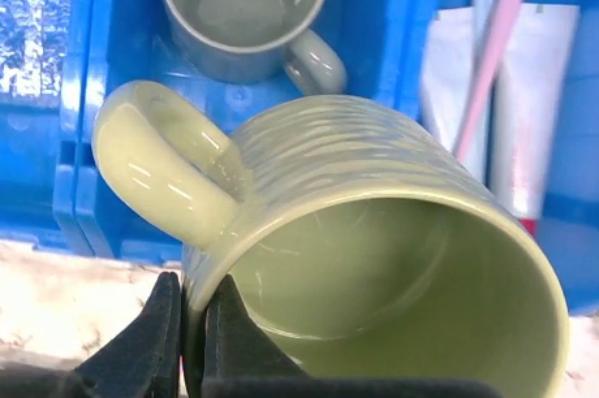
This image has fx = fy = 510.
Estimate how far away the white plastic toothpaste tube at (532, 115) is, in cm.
32.1
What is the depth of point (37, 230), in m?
0.319
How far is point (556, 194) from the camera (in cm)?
33.6
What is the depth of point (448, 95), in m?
0.332
